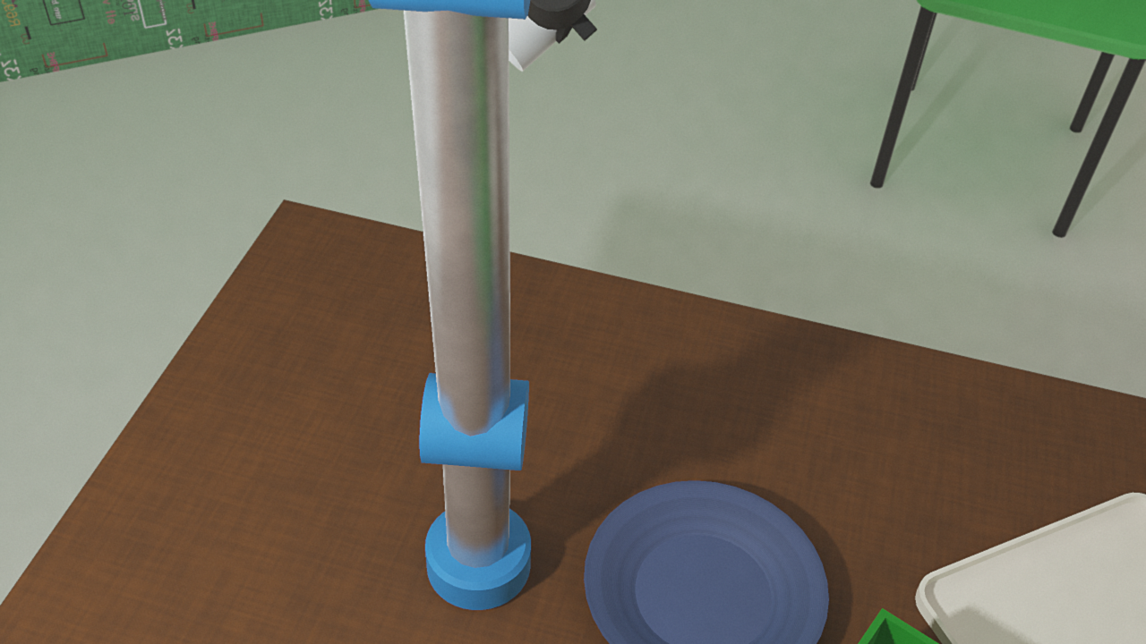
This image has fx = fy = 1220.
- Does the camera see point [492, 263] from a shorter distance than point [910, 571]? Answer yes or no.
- Yes.
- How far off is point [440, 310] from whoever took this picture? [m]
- Looking through the camera, point [440, 310] is about 0.7 metres away.
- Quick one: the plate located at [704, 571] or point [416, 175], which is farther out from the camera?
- Comparing the plate located at [704, 571] and point [416, 175], the more distant object is point [416, 175].
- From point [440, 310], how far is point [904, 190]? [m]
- The distance from point [440, 310] to point [904, 190] is 2.1 metres.
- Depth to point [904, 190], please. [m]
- The range from the camera to point [904, 190] is 2.6 metres.
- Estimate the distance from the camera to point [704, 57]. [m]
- The photo places point [704, 57] at a depth of 2.9 metres.
